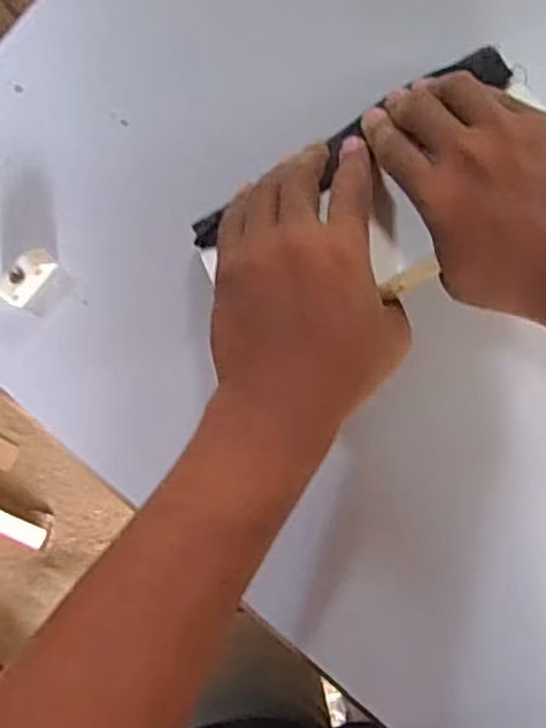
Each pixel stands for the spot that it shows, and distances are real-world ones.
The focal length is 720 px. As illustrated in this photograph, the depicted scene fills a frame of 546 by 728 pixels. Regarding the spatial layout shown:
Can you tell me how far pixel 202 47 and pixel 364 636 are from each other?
40.6 centimetres

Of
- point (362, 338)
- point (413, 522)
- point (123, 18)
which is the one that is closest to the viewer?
point (362, 338)

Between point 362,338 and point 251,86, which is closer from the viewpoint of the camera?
point 362,338

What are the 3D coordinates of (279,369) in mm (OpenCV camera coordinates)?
(4, 3, 351)

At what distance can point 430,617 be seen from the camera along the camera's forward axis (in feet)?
1.647

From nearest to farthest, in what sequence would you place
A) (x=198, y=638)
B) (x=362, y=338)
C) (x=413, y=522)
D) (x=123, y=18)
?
(x=198, y=638), (x=362, y=338), (x=123, y=18), (x=413, y=522)

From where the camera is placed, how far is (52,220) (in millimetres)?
468

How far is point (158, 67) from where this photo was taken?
1.504 feet

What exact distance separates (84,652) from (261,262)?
19.0cm

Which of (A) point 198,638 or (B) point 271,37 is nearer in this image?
(A) point 198,638

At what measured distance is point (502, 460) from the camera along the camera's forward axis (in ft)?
1.576

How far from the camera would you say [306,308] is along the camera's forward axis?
350 millimetres

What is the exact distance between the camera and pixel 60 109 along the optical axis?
458 mm

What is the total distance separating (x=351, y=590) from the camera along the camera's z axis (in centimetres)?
49.8

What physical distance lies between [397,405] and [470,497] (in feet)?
0.278

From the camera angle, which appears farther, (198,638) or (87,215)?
(87,215)

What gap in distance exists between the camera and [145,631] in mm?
310

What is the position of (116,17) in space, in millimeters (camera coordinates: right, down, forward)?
(-94, -211, 450)

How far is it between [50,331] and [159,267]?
0.270ft

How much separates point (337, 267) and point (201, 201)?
16.5cm

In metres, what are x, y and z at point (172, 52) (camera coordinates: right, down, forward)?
(-0.061, -0.194, 0.457)

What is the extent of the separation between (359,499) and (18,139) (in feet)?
1.044

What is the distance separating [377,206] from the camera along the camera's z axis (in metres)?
0.402
